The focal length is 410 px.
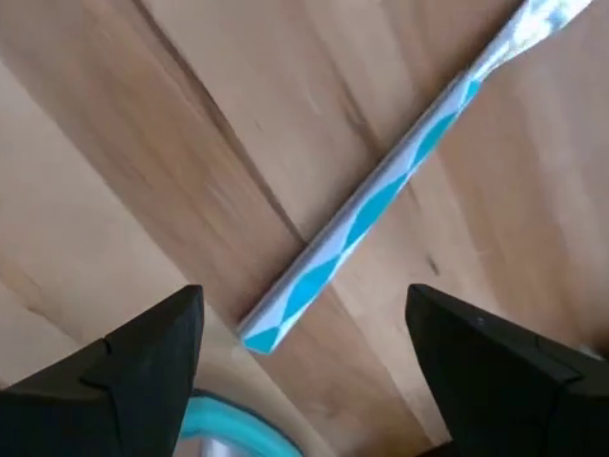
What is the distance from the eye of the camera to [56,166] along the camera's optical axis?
12.6 centimetres

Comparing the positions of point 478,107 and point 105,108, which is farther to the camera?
point 478,107

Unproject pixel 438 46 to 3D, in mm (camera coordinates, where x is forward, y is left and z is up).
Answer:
(135, -42, 58)

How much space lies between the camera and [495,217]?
0.168 meters

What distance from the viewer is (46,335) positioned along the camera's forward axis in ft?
0.499

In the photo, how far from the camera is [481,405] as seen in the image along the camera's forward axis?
78 millimetres

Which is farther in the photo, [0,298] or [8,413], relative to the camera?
[0,298]

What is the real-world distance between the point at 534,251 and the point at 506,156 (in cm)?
4.8

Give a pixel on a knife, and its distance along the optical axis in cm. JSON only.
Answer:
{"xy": [392, 191], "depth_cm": 15.2}

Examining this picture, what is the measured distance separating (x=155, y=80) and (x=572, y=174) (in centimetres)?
15.8

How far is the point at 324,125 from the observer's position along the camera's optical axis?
0.454 feet

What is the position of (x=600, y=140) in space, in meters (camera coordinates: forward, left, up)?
(0.162, -0.111, 0.033)

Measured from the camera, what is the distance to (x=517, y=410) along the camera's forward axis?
69 millimetres

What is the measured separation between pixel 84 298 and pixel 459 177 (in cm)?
14.8

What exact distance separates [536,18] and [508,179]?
5.5 cm

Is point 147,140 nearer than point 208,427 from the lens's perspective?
Yes

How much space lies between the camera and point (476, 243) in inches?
6.77

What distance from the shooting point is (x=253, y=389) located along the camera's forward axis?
0.184 m
